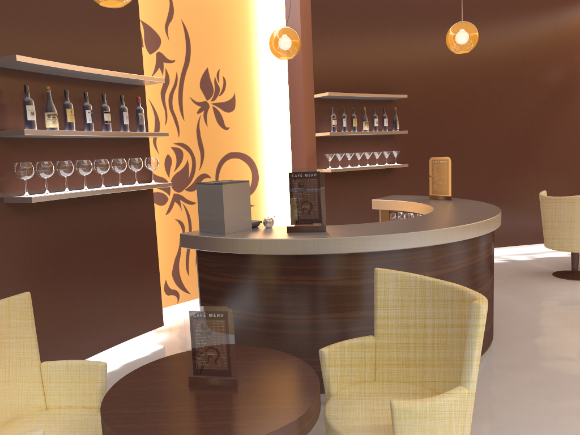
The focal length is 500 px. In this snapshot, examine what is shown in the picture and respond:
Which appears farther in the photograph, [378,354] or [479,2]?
[479,2]

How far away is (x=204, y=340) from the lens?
2.05 meters

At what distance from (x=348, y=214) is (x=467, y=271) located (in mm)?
2973

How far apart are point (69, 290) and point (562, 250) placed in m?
5.22

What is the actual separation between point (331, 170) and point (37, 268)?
3324 millimetres

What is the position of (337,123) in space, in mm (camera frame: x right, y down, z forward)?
(575, -1146, 6105)

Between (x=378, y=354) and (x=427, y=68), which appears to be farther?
(x=427, y=68)

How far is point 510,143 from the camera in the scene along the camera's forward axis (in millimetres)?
7247

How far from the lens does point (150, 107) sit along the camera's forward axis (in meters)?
5.23

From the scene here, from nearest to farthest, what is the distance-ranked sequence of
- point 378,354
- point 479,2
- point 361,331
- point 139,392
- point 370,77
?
1. point 139,392
2. point 378,354
3. point 361,331
4. point 370,77
5. point 479,2

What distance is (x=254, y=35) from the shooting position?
615 centimetres

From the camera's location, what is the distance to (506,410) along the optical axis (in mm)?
3065

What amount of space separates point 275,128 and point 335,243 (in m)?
3.75

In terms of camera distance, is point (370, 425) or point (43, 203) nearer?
point (370, 425)

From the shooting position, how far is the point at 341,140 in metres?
6.16

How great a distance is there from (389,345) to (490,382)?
1355 millimetres

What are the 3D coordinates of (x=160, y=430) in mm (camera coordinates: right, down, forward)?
(-450, 739, 1745)

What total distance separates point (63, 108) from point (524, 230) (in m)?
6.50

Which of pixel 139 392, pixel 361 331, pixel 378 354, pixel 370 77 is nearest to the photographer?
pixel 139 392

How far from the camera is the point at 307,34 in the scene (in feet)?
19.1

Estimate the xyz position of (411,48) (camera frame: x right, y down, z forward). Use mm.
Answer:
(1593, -2210, 6588)

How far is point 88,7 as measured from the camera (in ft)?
12.6

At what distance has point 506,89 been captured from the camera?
713cm
